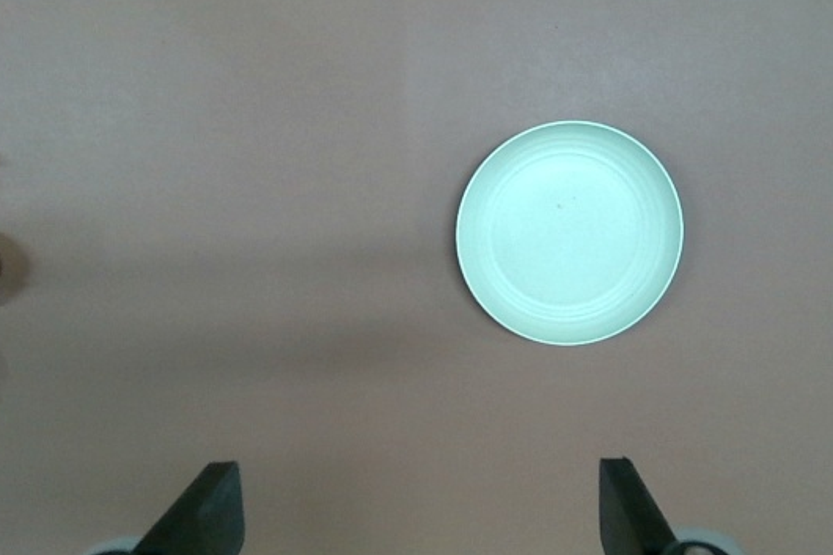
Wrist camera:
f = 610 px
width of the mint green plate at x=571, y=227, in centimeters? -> 22 centimeters
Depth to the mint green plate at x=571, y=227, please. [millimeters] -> 614 millimeters
